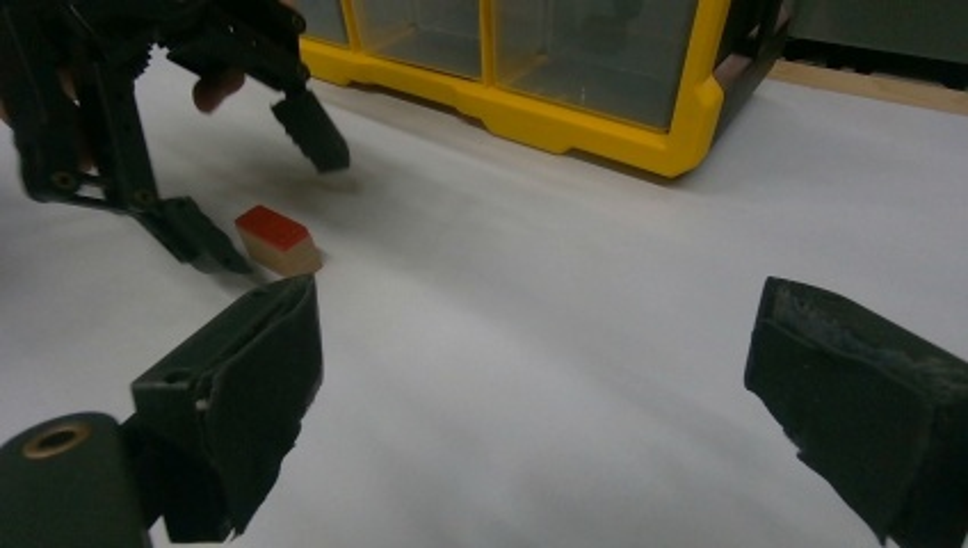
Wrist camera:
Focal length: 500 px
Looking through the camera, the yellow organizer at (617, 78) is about 26 centimeters away.
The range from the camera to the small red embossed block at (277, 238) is 22 centimeters.
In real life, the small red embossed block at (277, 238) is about 4 centimeters long.
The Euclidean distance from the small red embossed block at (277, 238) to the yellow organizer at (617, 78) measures 18 centimeters.
